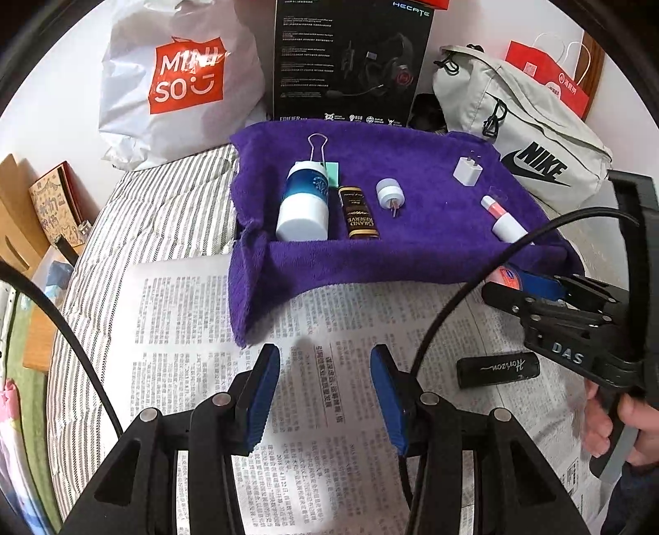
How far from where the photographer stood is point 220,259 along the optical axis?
181 millimetres

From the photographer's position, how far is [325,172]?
0.203 metres

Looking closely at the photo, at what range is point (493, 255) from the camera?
17.0cm

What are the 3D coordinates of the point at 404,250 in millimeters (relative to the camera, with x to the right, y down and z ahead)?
(48, -11, 158)

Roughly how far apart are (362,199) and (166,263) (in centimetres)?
17.3

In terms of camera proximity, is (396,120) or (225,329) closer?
(225,329)

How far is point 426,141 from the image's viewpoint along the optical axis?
295 mm

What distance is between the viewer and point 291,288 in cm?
16.4

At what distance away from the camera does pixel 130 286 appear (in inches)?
6.03

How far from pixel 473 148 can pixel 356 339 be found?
0.331 metres

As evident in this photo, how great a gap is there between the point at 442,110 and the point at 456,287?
359 mm

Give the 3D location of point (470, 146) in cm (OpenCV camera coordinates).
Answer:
(20.6, -18.1, 30.1)

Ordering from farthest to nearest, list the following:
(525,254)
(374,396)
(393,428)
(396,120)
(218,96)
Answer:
(396,120) > (218,96) > (525,254) > (374,396) > (393,428)

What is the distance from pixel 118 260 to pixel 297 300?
174mm

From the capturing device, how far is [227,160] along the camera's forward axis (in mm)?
272

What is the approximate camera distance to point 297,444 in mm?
112

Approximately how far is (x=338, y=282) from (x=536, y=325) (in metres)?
0.137

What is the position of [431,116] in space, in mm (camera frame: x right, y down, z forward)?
(188, -282, 383)

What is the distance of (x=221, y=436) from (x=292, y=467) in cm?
7.4

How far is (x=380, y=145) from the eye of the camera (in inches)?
11.47

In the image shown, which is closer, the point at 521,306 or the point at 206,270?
the point at 521,306

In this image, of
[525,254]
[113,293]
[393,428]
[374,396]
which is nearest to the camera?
[393,428]

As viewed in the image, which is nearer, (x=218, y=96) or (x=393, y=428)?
(x=393, y=428)
